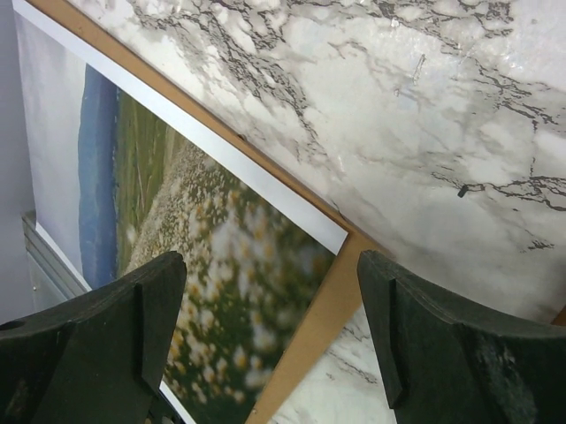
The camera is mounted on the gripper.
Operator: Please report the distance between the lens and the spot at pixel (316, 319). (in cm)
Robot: 20.6
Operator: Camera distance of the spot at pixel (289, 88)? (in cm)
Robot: 18.1
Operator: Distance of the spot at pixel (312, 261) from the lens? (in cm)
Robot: 19.5
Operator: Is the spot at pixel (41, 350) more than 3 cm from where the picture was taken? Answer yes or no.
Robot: Yes
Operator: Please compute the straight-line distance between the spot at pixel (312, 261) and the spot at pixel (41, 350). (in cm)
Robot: 14.6
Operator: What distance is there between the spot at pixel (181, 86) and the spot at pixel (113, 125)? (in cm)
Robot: 9.5
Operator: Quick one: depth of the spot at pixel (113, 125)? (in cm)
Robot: 28.8
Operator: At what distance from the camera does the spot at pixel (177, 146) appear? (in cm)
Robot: 24.4
